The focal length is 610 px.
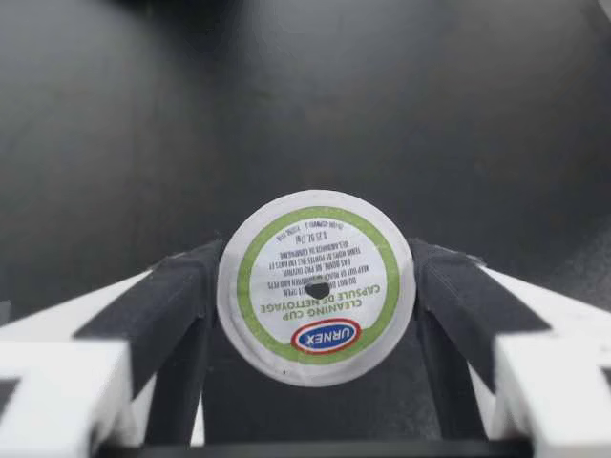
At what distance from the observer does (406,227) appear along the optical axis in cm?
34.9

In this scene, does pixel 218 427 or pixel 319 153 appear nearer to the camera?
pixel 218 427

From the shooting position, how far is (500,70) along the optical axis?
408mm

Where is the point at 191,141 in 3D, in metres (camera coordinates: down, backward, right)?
(-0.053, -0.381, -0.083)

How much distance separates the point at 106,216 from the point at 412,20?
24.9 centimetres

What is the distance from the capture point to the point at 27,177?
0.37 meters

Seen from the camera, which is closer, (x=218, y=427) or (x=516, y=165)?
(x=218, y=427)

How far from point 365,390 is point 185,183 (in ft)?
0.53

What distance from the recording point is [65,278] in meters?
0.34

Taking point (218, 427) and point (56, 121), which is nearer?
point (218, 427)

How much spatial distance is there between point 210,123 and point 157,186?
0.06 metres

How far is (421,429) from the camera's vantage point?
29.3cm

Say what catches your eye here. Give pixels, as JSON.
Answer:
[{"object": "capsule", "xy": [317, 286]}]

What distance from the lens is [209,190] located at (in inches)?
14.31

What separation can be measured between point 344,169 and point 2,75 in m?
0.24

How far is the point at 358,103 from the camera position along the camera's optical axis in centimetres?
39.5

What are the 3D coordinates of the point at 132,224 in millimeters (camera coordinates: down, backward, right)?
(0, -352, -111)

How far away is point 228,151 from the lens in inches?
14.85
